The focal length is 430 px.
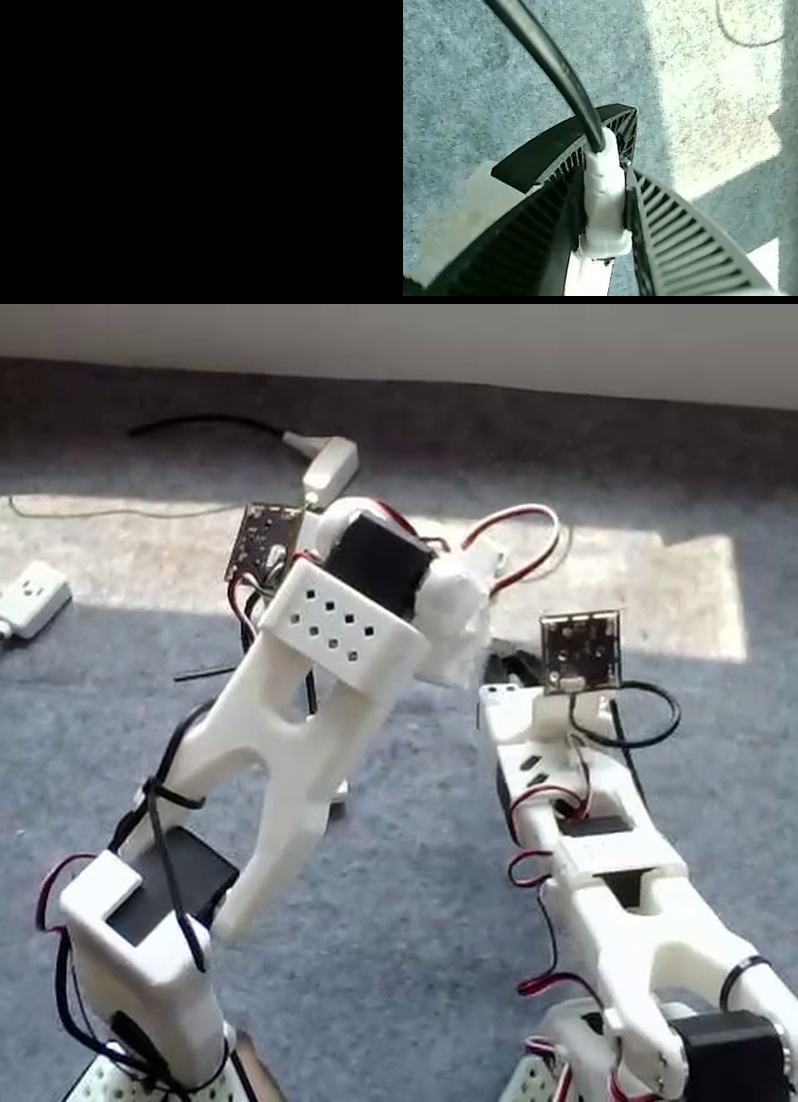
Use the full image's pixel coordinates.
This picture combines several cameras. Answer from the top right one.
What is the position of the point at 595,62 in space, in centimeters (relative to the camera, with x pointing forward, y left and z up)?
(25.6, 0.3, 5.2)

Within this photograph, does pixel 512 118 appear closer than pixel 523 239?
No

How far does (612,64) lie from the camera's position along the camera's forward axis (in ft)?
0.855

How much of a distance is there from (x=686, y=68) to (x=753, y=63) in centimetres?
5.7

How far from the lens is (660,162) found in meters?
0.328

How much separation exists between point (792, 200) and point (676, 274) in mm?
396

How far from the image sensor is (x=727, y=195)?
38.8 centimetres

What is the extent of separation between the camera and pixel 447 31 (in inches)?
8.45

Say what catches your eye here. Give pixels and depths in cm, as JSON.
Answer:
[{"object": "carpet", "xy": [419, 92], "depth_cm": 22.8}, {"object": "white plug", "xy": [605, 216], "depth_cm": 12.0}]

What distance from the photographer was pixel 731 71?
0.302m

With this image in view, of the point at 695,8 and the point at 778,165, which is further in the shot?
the point at 778,165

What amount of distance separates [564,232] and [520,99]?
0.521 ft

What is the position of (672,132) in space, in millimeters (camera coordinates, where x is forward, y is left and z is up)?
(314, -54, 12)

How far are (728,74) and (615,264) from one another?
193mm

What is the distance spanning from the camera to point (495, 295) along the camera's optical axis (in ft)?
0.275

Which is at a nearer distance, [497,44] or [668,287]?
[668,287]

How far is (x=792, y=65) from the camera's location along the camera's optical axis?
1.053 ft

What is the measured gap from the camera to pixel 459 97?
0.237 m
